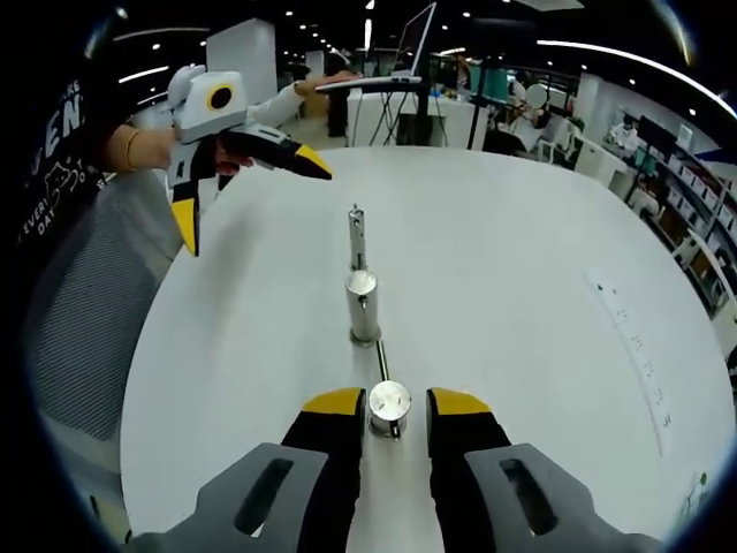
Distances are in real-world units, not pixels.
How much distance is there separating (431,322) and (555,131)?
2.59 metres

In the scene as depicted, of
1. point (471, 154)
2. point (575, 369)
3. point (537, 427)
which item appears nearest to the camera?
point (537, 427)

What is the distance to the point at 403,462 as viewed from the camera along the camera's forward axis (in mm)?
129

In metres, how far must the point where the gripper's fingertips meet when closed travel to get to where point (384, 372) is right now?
0.05

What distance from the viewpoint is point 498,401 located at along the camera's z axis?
0.16 meters

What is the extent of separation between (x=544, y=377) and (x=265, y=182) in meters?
0.51

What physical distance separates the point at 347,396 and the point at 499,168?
56.4cm

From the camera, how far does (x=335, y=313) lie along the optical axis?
21.0 cm

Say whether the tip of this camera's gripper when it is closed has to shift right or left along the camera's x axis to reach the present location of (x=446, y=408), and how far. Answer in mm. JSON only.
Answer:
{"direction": "right", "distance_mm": 20}

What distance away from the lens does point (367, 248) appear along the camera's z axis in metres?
0.27

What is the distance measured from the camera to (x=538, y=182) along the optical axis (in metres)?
0.45

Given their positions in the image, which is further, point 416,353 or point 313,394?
point 416,353

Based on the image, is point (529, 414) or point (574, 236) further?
point (574, 236)

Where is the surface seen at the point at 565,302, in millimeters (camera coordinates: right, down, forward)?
(207, 24, 221)

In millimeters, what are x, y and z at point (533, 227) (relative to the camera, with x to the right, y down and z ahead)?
(229, -83, 317)

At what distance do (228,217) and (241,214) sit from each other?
2.4 centimetres

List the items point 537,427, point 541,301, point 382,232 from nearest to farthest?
point 537,427 → point 541,301 → point 382,232

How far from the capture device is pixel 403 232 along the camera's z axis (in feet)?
0.95

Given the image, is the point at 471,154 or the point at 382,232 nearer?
the point at 382,232

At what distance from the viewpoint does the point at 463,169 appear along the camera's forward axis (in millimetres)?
444

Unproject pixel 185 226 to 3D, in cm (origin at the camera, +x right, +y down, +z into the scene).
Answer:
(-14.4, -4.0, 13.0)

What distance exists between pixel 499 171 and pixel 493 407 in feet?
1.63

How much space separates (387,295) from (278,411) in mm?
139

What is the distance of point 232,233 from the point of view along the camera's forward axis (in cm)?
29.0

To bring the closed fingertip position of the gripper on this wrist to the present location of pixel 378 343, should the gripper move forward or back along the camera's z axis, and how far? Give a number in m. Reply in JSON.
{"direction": "forward", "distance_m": 0.065}

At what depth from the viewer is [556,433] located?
13.0cm

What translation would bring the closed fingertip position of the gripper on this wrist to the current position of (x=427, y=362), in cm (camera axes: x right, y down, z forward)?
(3.0, 0.1, 5.6)
